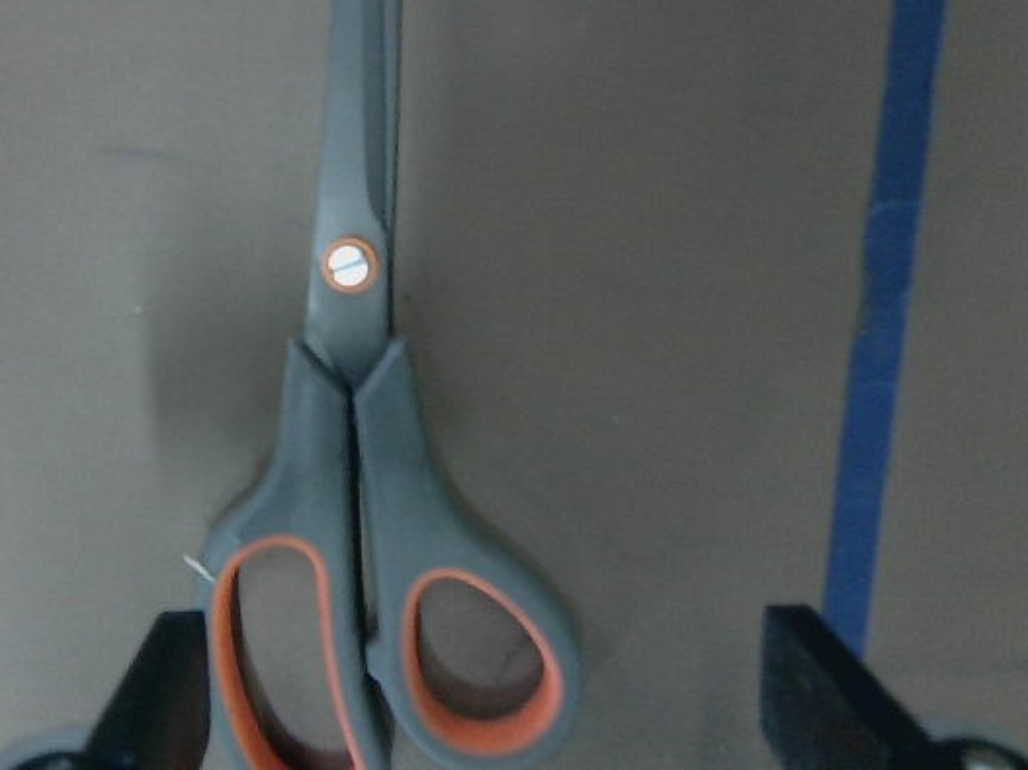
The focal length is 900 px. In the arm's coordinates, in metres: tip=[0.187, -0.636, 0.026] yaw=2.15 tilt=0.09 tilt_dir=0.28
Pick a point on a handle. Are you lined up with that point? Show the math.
Handle: at (423, 540)
Where the gripper would land: (471, 558)
Gap right in the picture ~ -0.010 m
Gap up in the picture ~ 0.005 m
Picture right, in the arm's axes = (cos(yaw), sin(yaw)) = (cos(2.15), sin(2.15)) = (-0.547, 0.837)
Picture up, in the arm's axes = (-sin(yaw), cos(yaw)) = (-0.837, -0.547)
Move = gap right * picture right + gap up * picture up = -0.010 * (-0.547, 0.837) + 0.005 * (-0.837, -0.547) = (0.001, -0.011) m
New position = tip + move = (0.187, -0.636) + (0.001, -0.011) = (0.188, -0.647) m
Length of the move = sqrt(0.001**2 + (-0.011)**2) = 0.011 m
Lined up (within 0.02 m)? 0.011 < 0.02, so yes
